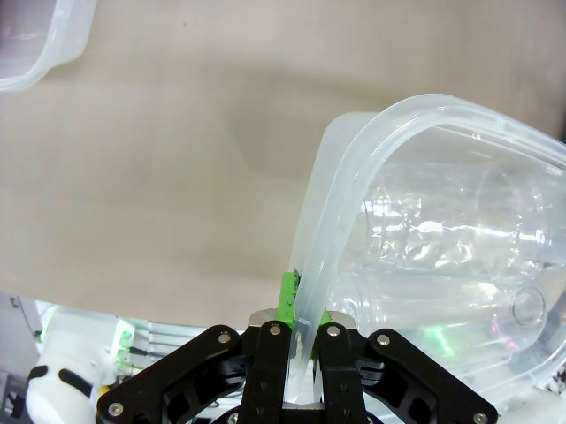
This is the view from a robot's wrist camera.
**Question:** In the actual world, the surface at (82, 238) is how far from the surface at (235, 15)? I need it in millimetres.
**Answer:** The distance is about 280 millimetres.

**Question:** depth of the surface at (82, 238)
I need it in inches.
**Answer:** 12.1 inches from the camera.

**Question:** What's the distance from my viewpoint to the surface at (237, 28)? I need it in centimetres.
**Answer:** 25.1 centimetres or so.

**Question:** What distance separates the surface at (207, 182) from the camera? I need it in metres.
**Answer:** About 0.309 metres.

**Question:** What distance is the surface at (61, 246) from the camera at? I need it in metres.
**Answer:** 0.307 metres or so.

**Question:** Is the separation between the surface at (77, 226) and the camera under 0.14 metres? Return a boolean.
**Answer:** False

